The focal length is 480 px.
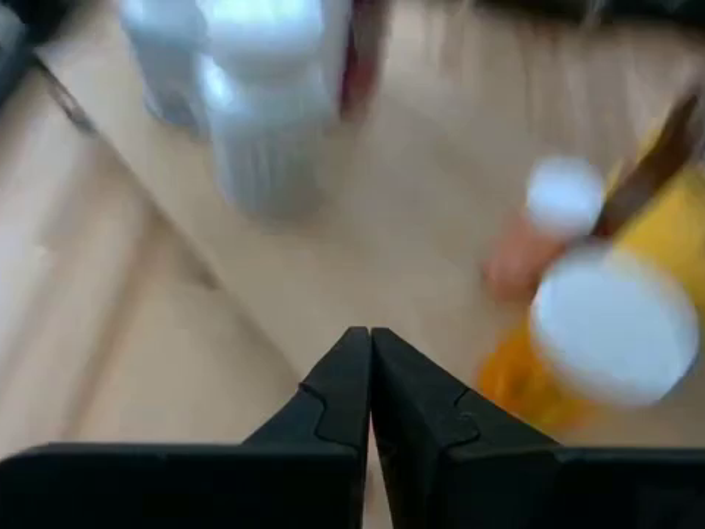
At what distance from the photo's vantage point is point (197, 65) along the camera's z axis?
224mm

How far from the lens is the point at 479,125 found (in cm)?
29.1

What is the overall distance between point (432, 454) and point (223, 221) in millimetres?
201

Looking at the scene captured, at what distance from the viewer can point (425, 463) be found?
6.6 cm

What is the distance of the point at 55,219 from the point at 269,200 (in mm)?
148

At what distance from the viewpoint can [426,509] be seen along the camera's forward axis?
0.07 metres

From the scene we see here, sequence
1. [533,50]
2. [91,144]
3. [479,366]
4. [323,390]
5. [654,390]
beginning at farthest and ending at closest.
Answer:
[533,50]
[91,144]
[479,366]
[654,390]
[323,390]

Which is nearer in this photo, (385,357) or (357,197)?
(385,357)

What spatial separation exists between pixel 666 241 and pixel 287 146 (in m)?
0.15

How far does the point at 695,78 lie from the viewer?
40.7 centimetres

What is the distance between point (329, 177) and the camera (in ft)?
0.86

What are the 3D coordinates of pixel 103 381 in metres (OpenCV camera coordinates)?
(-0.129, 0.060, 0.238)

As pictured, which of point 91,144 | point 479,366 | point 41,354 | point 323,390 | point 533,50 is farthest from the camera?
point 533,50

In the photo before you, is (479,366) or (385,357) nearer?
(385,357)

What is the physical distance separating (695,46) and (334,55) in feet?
1.29

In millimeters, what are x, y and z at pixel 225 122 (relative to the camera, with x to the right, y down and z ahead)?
(-54, -60, 200)

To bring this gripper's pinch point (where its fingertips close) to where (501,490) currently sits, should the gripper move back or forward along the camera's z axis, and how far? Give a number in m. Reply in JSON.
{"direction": "back", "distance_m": 0.066}

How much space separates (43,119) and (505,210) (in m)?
0.31

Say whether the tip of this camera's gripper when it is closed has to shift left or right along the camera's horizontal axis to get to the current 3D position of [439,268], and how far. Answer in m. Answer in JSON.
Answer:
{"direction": "right", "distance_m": 0.038}

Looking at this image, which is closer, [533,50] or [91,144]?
[91,144]

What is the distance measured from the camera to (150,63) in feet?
0.76

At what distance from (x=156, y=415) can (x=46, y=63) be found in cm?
28.9

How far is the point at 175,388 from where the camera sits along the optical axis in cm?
24.1

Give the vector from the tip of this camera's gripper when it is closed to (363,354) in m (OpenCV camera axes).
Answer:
(-0.004, -0.003, -0.021)

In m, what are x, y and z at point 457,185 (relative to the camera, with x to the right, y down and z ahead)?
(0.058, -0.044, 0.267)

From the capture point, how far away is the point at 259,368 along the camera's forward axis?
250 mm

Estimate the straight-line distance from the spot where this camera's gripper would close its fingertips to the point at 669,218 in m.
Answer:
0.12
